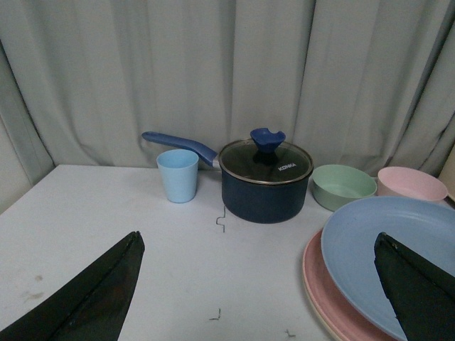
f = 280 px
* **gripper advance to level with the blue plate at (355,245):** 24.4 centimetres
* **fingertip centering move for the blue plate at (355,245):** 18.9 centimetres to the right, then 24.2 centimetres down
